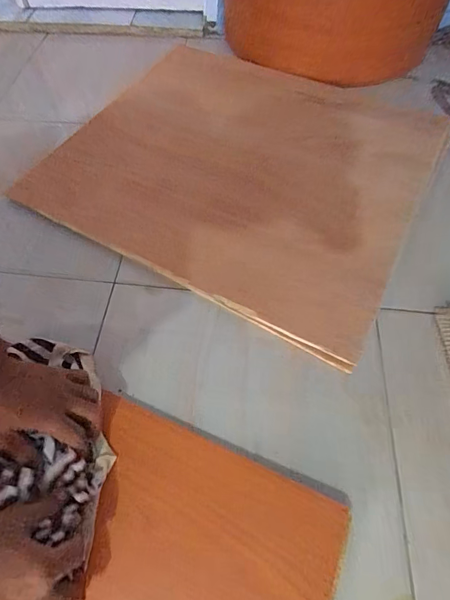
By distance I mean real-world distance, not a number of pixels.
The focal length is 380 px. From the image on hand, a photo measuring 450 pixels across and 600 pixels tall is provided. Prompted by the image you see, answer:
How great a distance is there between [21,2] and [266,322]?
105.5 cm

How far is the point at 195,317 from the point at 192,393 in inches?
4.27

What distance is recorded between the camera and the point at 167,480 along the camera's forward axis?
0.451m

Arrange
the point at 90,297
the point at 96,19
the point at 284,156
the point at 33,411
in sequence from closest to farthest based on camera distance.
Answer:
the point at 33,411
the point at 90,297
the point at 284,156
the point at 96,19

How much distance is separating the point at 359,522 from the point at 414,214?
464 millimetres

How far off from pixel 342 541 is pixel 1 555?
0.325m

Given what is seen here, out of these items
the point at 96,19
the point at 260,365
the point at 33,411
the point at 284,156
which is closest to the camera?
the point at 33,411

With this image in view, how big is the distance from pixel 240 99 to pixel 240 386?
0.602 meters

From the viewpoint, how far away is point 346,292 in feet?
1.833

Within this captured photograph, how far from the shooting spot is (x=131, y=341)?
22.13 inches

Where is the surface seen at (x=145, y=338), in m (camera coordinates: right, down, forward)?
(-0.121, 0.057, 0.561)

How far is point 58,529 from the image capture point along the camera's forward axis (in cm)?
36.8

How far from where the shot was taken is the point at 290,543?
1.381 feet

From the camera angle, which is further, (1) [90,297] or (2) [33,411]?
(1) [90,297]

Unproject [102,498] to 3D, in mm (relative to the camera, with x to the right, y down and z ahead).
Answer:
(-141, 226, 439)

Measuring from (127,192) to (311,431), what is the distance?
48.6cm

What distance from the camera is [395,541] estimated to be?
0.433 meters

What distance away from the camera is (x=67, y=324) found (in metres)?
0.570

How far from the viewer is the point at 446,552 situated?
0.432 m

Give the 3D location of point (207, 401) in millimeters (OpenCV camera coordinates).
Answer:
(-25, 135, 517)

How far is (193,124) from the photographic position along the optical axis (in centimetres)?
73.7

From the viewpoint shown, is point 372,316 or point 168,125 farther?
point 168,125

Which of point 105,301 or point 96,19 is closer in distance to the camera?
point 105,301
